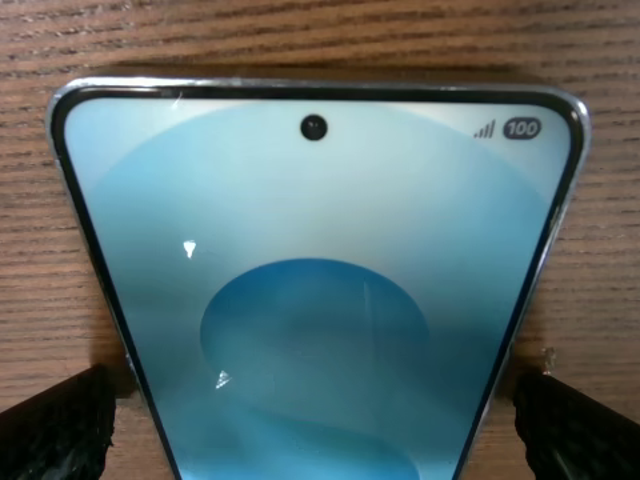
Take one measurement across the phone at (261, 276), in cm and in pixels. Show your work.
True size: about 7.3 cm
Edge pixels: (99, 276), (536, 276)
Size in the image = 536 - 99 = 437 px
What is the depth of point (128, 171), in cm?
6.2
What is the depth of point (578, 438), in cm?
7.7
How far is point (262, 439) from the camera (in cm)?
9.6
